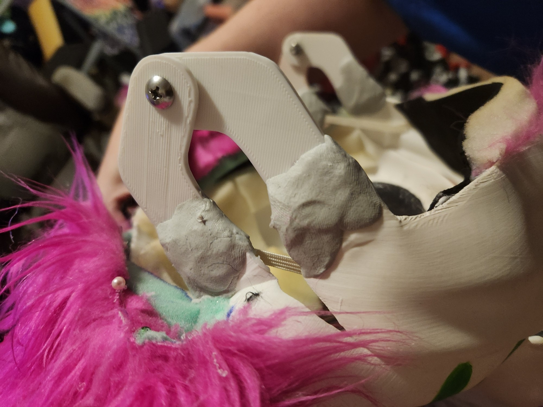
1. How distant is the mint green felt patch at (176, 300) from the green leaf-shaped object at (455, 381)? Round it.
4 inches
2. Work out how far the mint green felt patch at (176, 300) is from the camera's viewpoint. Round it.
6 inches
